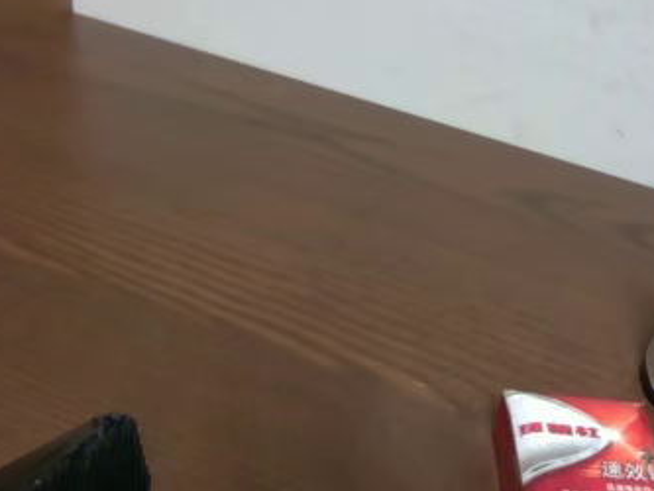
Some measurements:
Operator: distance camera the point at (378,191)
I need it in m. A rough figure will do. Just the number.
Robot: 0.49
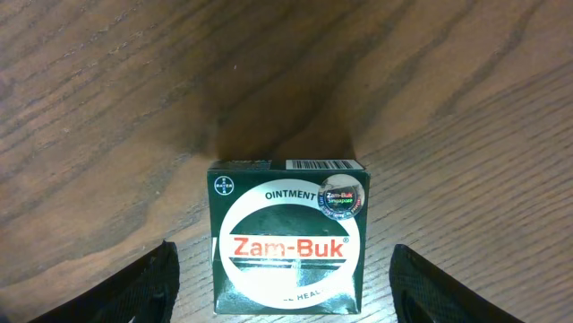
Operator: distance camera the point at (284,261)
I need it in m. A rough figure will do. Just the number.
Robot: 0.11
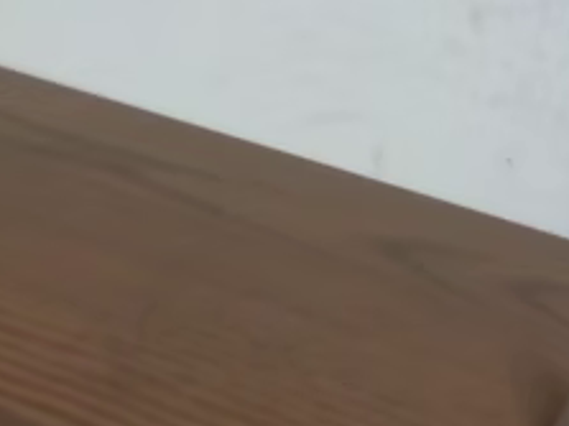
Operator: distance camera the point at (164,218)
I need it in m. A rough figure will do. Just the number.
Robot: 0.51
